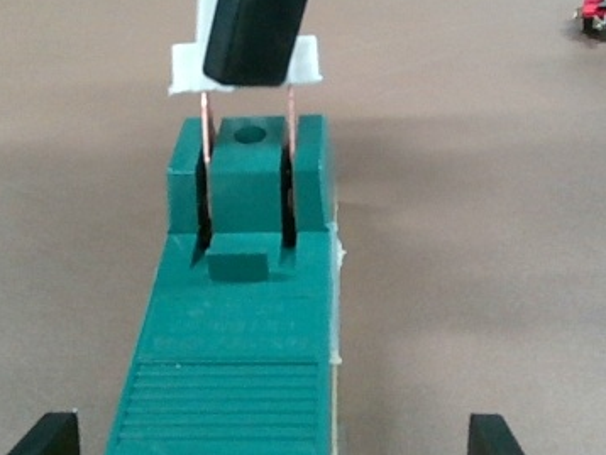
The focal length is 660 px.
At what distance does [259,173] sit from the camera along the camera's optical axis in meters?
0.164

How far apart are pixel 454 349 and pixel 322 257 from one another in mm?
48

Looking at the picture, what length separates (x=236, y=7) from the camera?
151mm

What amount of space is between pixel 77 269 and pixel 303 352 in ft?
0.337

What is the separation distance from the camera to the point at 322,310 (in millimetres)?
147

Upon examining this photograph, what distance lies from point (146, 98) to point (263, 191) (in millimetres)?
151

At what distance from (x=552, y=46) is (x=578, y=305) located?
17.7 centimetres

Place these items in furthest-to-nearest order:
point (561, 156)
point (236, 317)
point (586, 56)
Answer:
1. point (586, 56)
2. point (561, 156)
3. point (236, 317)

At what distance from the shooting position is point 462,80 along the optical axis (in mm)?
295

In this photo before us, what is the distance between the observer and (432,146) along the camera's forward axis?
25.4 centimetres

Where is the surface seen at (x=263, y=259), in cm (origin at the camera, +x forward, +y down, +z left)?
(15.6, 0.7, 0.9)

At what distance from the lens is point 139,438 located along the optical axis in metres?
0.126

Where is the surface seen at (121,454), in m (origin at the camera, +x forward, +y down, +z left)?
(0.124, 0.042, 0.034)

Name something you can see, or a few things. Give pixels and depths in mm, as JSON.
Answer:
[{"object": "cream-white lever", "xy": [303, 63], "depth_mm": 174}, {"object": "dark-green block", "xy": [232, 367], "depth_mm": 136}]

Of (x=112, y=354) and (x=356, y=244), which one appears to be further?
(x=356, y=244)

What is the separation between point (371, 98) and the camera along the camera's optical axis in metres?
0.285

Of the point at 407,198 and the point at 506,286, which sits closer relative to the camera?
the point at 506,286

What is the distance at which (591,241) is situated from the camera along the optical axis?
209mm
